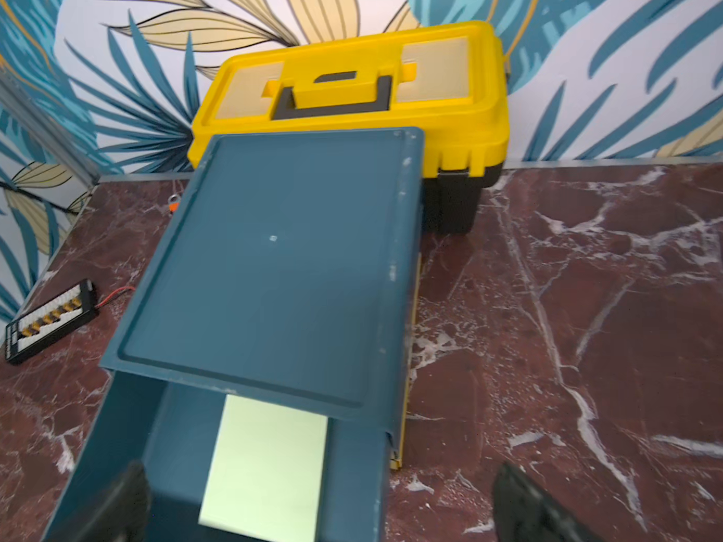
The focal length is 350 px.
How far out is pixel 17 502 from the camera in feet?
1.23

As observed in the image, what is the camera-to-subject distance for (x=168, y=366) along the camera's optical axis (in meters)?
0.20

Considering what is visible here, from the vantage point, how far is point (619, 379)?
1.267ft

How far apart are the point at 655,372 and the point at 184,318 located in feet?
1.46

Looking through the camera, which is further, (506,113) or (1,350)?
(1,350)

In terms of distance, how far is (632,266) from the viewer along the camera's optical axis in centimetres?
44.6

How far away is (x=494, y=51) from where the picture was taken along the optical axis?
1.254ft

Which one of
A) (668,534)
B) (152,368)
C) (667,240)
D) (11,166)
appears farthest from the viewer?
(11,166)

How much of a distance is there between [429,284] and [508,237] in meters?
0.12

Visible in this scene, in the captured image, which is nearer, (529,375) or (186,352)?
(186,352)

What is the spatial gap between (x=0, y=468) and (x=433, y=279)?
24.18 inches

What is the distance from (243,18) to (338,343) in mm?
446

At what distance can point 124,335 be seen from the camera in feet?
0.70

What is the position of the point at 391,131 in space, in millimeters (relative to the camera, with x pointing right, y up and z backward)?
(21, 99, -276)

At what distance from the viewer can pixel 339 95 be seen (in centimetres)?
39.8

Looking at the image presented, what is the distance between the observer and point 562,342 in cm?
41.1

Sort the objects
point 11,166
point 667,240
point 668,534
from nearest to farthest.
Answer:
point 668,534, point 667,240, point 11,166

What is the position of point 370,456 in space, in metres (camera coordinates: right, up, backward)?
(0.004, -0.113, -0.228)

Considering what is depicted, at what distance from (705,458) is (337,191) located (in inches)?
15.46

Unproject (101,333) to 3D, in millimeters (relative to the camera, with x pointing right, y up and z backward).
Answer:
(-394, -89, -484)

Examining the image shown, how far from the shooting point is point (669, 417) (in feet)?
1.20

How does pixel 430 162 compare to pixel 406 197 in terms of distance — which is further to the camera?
pixel 430 162

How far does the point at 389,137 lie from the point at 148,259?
0.47 meters
